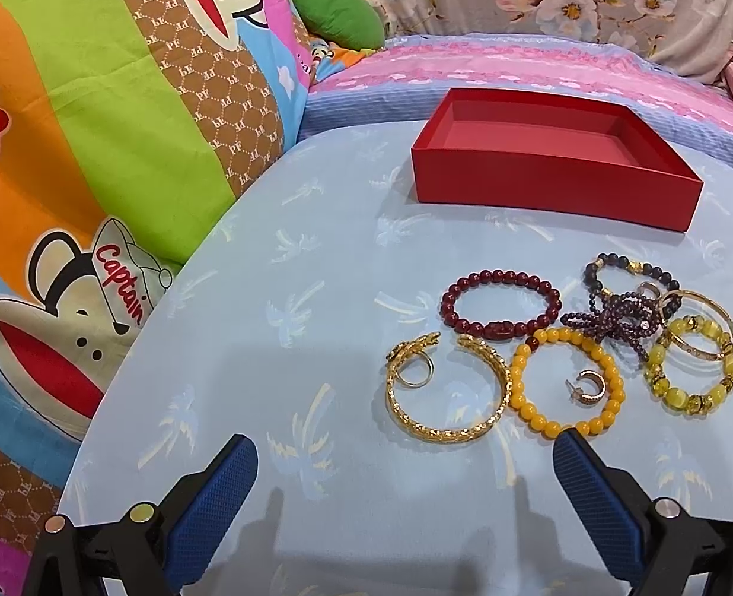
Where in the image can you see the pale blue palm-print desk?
[343,274]

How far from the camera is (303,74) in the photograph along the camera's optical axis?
546 mm

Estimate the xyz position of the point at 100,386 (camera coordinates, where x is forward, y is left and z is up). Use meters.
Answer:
(0.241, 0.227, -0.067)

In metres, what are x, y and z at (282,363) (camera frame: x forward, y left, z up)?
(0.199, 0.048, -0.036)

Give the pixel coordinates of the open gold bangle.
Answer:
(446, 390)

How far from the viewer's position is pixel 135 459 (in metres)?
0.166

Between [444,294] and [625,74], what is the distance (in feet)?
3.027

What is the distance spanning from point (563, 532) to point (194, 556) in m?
0.132

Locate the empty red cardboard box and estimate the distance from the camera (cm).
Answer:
(550, 191), 24.3 cm

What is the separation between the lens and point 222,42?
1.115 feet

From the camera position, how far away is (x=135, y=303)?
300mm

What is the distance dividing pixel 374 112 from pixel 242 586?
578 mm

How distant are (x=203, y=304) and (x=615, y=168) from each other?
31.9 centimetres

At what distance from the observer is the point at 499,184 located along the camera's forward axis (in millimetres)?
255

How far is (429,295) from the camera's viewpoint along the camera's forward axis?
0.215m

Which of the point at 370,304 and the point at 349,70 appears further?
the point at 349,70

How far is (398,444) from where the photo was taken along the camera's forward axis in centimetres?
15.3

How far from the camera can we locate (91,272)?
0.255m

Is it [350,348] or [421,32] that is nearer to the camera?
[350,348]

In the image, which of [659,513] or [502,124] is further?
[502,124]
